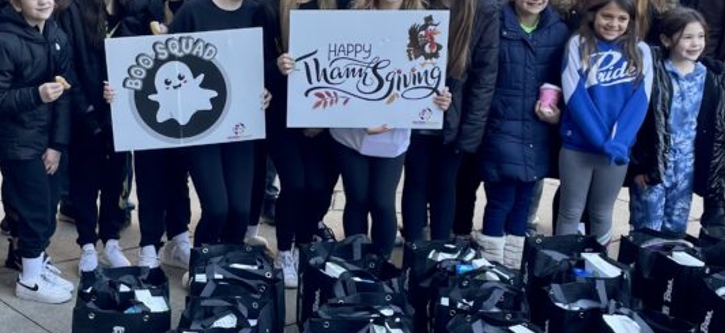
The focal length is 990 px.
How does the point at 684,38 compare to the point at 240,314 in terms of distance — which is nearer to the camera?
the point at 240,314

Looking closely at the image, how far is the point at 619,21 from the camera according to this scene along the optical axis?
5.13 metres

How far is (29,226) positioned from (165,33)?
1140 millimetres

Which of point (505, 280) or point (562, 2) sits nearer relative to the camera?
point (505, 280)

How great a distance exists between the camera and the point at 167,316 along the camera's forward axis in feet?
11.9

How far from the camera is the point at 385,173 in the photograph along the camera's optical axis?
16.2 ft

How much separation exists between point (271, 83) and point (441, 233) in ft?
4.09

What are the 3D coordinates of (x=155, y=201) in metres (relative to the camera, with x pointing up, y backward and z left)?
(-0.18, -5.01, 1.07)

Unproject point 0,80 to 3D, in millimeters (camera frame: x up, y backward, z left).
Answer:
(393, -4339, 1649)

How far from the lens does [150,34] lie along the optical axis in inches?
186

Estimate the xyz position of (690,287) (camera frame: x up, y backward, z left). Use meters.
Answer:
(-0.52, -4.44, -1.38)

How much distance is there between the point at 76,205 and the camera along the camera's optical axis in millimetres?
5007

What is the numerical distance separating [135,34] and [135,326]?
1737 mm

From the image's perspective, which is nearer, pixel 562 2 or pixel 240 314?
pixel 240 314

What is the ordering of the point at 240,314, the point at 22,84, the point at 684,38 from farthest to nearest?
the point at 684,38 → the point at 22,84 → the point at 240,314

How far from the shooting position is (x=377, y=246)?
4916 millimetres

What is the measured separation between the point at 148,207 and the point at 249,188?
21.3 inches

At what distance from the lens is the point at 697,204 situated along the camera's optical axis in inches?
293

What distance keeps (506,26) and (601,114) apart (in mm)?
648

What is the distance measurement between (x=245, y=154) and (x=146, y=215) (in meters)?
0.63

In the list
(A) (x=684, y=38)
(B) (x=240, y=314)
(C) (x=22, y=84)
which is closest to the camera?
(B) (x=240, y=314)

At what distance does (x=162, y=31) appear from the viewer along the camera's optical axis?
4.69m

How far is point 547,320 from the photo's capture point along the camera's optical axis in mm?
4062
